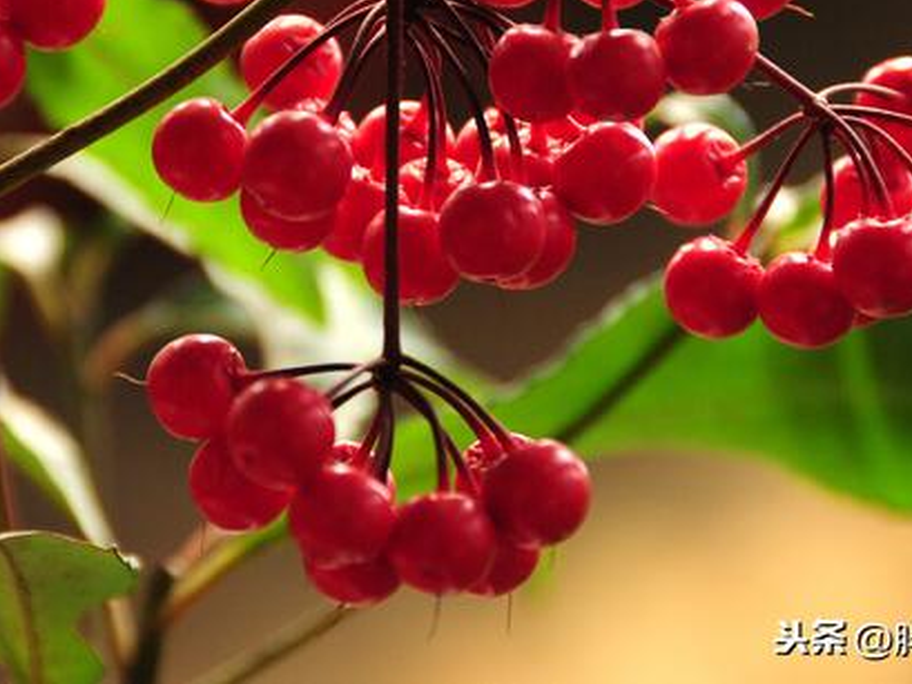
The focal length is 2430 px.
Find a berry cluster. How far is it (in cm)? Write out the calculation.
Pixel: (355, 477)
Edge pixels: (150, 402), (560, 540)
Apparent size = sqrt((560 - 150)**2 + (540 - 402)**2) = 433 px
True size ~ 2.9 cm
Distance = focal length * true size / apparent size = 2430 * 2.9 / 433 = 16.3 cm
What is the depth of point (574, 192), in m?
0.169
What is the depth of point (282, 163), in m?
0.163
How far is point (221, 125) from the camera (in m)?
0.173
